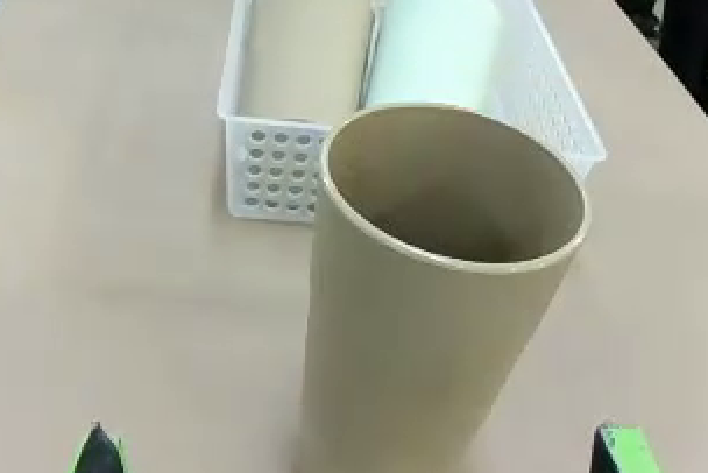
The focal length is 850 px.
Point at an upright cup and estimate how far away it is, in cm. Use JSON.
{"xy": [441, 315], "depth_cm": 24.2}
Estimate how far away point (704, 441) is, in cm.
39.0
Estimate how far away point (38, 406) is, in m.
0.352
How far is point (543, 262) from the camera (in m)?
0.236
